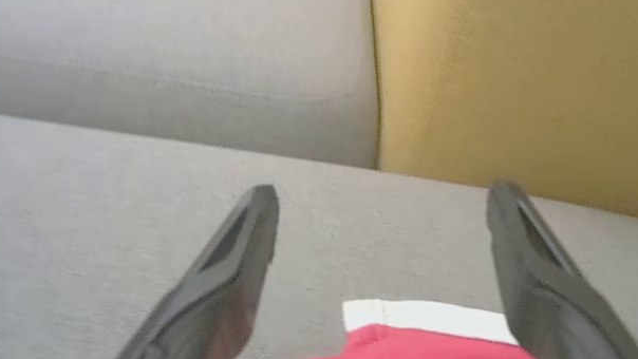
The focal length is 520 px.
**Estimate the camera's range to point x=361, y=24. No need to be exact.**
69cm

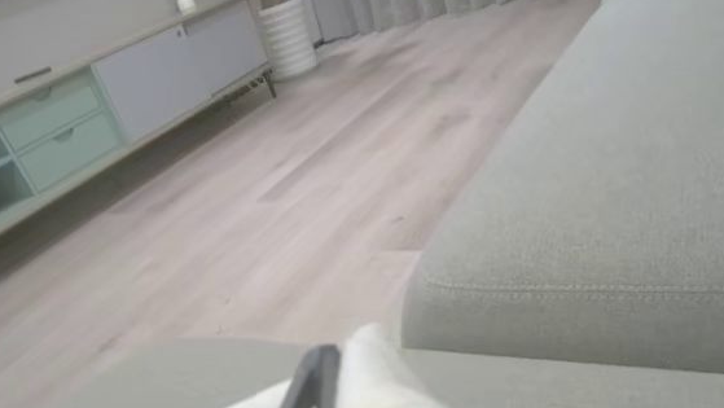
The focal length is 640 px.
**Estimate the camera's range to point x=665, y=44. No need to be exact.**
91cm

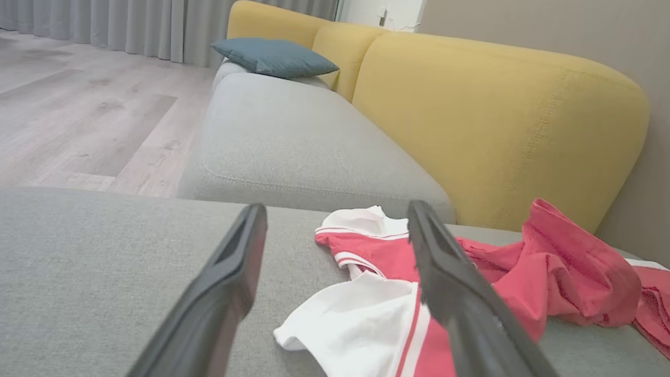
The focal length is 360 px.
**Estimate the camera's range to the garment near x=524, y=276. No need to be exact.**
33cm

